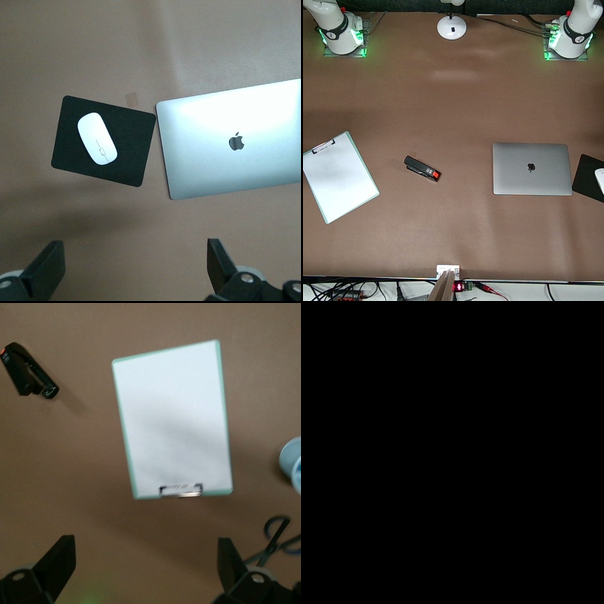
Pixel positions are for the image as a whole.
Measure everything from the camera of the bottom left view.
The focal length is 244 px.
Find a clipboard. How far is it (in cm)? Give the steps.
Pixel: (174, 418)
Edge pixels: (165, 349), (184, 496)
Size in pixels = √((184 - 165)² + (496 - 349)²) = 148 px
Physical size ≈ 30.9 cm
Depth = focal length × physical size / size in pixels = 244 × 30.9 / 148 = 50.9 cm
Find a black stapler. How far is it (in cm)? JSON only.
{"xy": [27, 370], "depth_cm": 49.2}
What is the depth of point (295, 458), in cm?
40.1
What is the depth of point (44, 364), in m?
0.54
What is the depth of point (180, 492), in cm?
53.4
